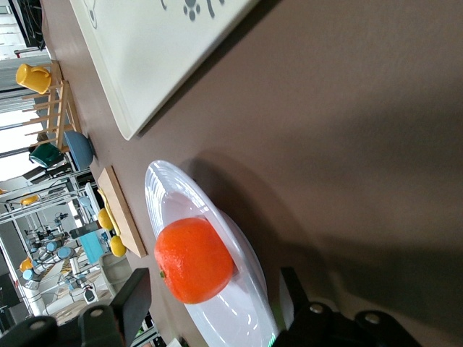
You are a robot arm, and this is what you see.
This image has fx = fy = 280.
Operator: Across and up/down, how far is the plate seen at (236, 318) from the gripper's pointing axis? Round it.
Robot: The alignment correction needed for the plate seen at (236, 318) in the tool frame is 2 cm right and 9 cm down.
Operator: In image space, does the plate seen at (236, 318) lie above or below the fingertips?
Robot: In the camera image, the plate seen at (236, 318) is below the fingertips.
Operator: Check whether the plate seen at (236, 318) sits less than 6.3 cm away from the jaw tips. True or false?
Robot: false
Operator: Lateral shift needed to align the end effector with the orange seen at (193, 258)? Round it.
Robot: From here, 2 cm left.
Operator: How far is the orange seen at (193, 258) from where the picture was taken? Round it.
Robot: The camera is 22 cm from the orange seen at (193, 258).
